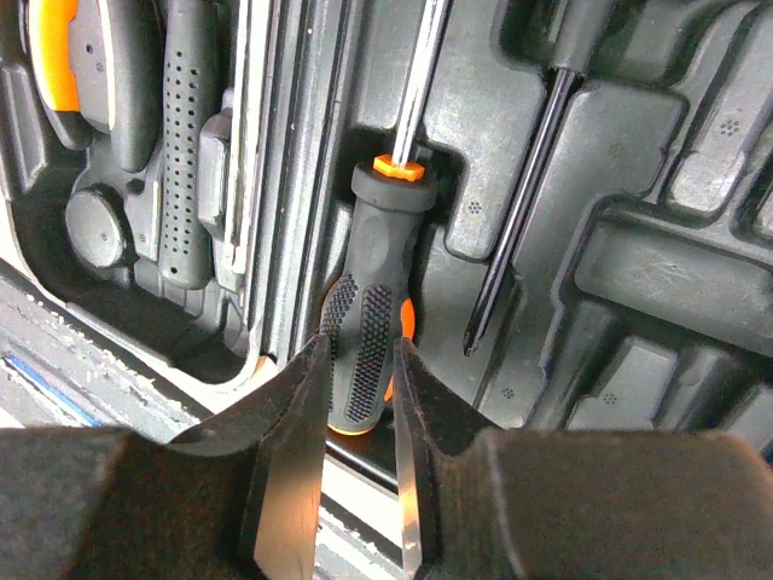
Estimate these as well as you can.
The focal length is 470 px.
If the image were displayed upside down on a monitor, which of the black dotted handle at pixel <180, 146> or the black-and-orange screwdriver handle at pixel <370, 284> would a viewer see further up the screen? The black-and-orange screwdriver handle.
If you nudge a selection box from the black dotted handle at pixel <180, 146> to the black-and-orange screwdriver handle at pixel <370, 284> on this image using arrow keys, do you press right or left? Right.
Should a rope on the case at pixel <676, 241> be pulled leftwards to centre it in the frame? Yes.
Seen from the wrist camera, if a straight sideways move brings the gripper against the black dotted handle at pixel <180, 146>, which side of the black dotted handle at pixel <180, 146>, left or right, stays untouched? Left.
